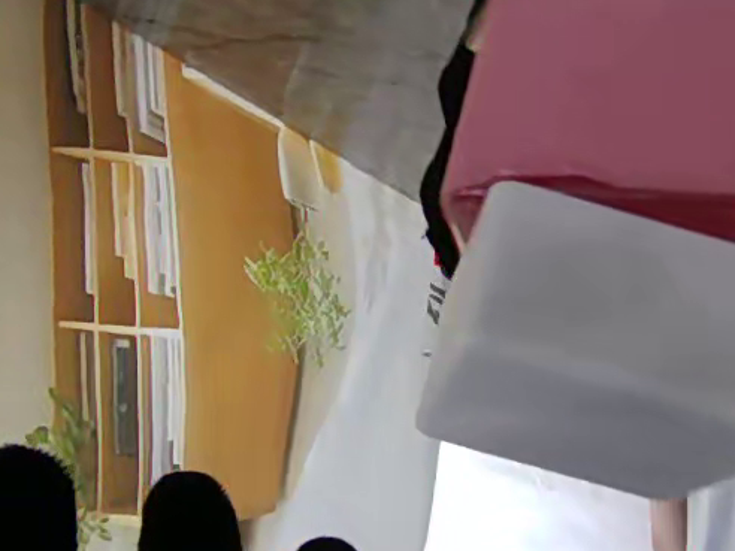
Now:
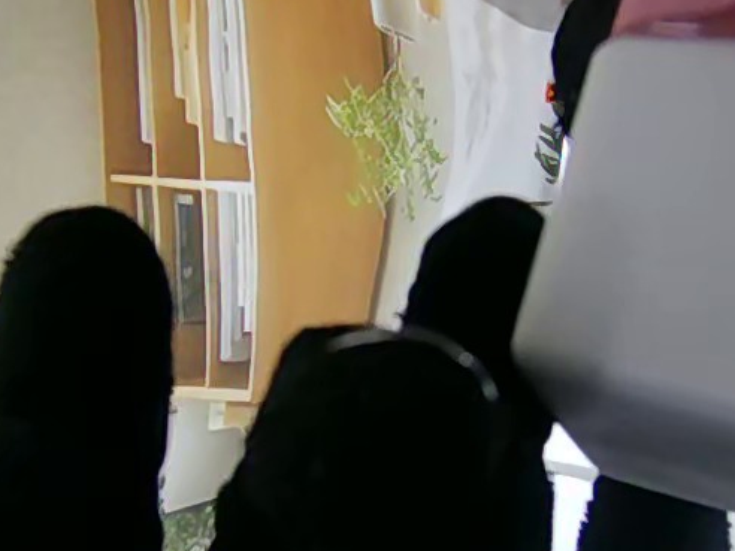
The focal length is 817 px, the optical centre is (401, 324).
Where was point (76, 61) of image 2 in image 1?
[32, 225]
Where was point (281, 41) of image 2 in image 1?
[205, 210]
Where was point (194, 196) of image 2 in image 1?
[131, 340]
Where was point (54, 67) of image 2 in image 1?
[13, 229]
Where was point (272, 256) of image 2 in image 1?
[197, 396]
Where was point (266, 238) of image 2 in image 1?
[192, 379]
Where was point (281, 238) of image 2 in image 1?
[205, 380]
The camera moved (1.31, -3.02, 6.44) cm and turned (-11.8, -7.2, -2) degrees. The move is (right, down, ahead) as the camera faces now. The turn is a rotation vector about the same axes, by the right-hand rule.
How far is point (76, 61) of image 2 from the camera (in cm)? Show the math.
Match in image 1: (32, 225)
Lens distortion: small
Without the rotation = (32, 225) rotated by (11.8, 7.2, 2) degrees = (142, 45)
Shift in x = 142 - 76 = 66 px
Pixels from centre = 142 - 401 = -259 px
Depth = (focal length · move right - pixels from centre · move ahead) / shift = (817 · 1.31 - (-259) · 6.44) / 66 = (1070.27 - (-1667.96)) / 66 = 2738.23 / 66 = 41.5 cm
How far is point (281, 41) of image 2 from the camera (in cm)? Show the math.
Match in image 1: (205, 210)
Lens distortion: small
Without the rotation = (205, 210) rotated by (11.8, 7.2, 2) degrees = (311, 30)
Shift in x = 311 - 281 = 30 px
Pixels from centre = 311 - 401 = -90 px
Depth = (focal length · move right - pixels from centre · move ahead) / shift = (817 · 1.31 - (-90) · 6.44) / 30 = (1070.27 - (-579.6)) / 30 = 1649.87 / 30 = 55.0 cm
